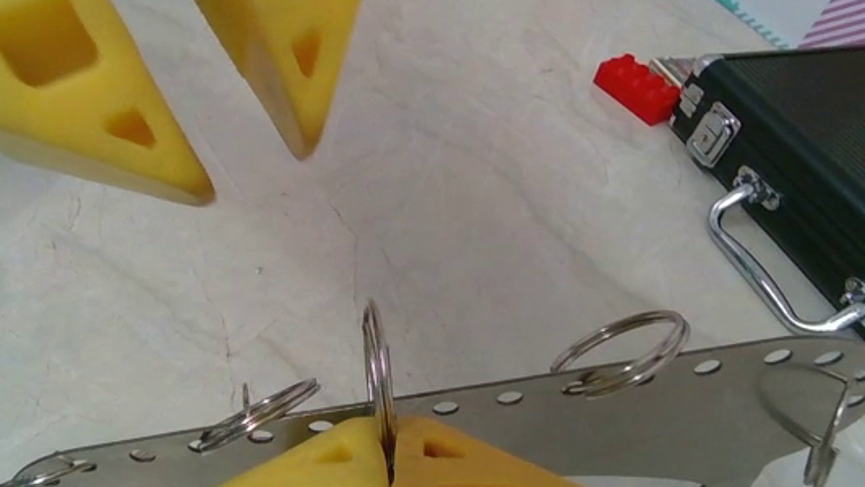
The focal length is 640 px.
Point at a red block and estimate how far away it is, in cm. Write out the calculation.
Pixel: (641, 90)
Opposite edges: (603, 64), (671, 112)
Size in the image = √((671 - 603)² + (112 - 64)²) = 83 px
Actual size ≈ 6.4 cm
Distance = focal length · actual size / size in the image = 640 · 6.4 / 83 = 49.3 cm
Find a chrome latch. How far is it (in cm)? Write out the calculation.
Pixel: (718, 127)
Opposite edges: (696, 158), (729, 113)
Size in the image = √((729 - 696)² + (158 - 113)²) = 56 px
Actual size ≈ 3.8 cm
Distance = focal length · actual size / size in the image = 640 · 3.8 / 56 = 43.4 cm
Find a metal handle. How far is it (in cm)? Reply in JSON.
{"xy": [750, 187], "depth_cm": 40.4}
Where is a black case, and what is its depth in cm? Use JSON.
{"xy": [815, 119], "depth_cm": 40.1}
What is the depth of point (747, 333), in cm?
35.8
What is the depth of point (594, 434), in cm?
10.8
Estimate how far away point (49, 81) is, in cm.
8.8
